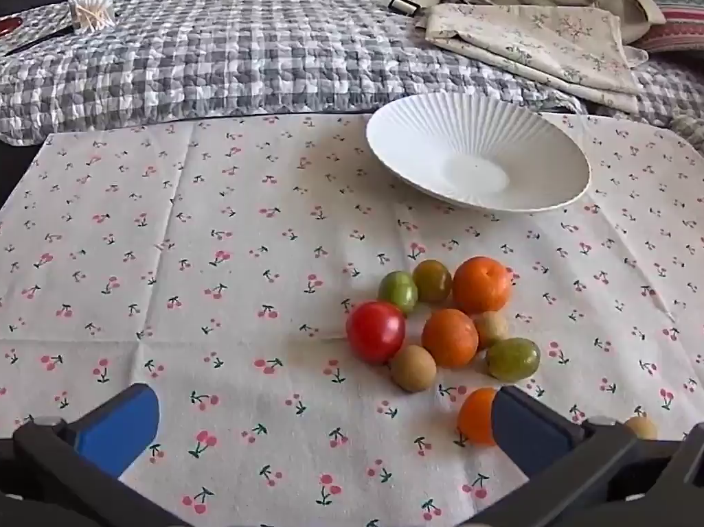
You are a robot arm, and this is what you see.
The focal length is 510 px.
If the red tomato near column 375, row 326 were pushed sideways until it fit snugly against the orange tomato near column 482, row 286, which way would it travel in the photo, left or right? right
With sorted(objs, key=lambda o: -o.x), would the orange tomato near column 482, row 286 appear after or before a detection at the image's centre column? before
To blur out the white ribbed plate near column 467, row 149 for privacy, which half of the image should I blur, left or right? right
